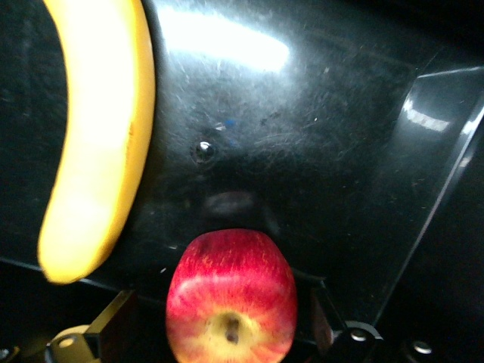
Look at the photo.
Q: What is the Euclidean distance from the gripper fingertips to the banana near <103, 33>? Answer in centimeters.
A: About 14.1 cm
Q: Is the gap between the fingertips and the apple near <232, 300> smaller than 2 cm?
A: Nope
